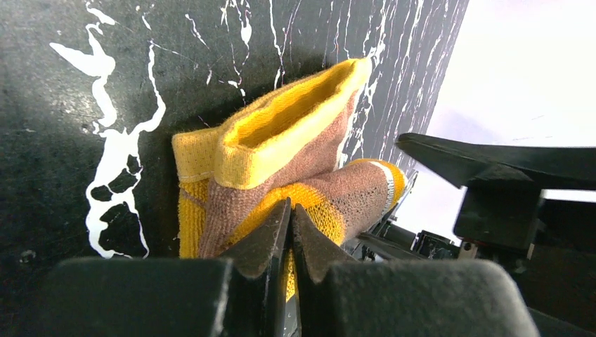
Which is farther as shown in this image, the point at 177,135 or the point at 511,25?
the point at 511,25

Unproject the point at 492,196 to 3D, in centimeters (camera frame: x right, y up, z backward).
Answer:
(13.9, -1.8, -20.9)

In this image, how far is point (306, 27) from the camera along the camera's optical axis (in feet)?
0.477

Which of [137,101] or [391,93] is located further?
[391,93]

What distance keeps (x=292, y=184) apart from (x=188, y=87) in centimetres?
7.1

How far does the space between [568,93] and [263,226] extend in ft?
2.472

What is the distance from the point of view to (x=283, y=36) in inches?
5.23

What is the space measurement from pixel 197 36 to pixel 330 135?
0.259 feet

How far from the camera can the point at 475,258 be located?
0.212m

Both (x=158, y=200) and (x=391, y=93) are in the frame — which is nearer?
(x=158, y=200)

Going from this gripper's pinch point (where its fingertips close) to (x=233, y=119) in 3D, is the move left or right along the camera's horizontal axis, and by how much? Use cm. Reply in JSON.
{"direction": "left", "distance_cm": 1.8}

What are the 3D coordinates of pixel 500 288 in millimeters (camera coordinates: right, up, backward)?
(22, -12, -32)

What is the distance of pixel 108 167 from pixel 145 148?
12 millimetres

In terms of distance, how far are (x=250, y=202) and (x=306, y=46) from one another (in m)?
0.088

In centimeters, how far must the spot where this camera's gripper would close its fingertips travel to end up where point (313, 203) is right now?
1.3

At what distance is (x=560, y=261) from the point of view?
0.165 m

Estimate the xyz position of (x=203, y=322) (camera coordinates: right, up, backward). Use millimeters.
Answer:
(-10, -18, -35)

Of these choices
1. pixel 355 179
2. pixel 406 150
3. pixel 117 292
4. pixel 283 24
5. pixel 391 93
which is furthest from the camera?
pixel 391 93

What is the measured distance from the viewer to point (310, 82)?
135 millimetres

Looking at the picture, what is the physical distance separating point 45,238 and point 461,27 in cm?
78.2

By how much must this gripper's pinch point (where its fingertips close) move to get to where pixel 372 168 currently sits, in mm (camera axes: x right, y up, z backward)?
(50, 20, -31)

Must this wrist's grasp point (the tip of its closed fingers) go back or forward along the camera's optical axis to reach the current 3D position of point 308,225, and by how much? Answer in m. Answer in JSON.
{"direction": "back", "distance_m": 0.038}

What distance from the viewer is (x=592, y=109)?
0.580 metres

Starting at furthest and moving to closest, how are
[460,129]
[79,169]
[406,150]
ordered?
[460,129] > [406,150] > [79,169]

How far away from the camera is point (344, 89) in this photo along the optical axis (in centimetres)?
13.7

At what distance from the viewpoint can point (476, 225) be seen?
21.0cm

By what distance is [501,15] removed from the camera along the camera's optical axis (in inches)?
23.95
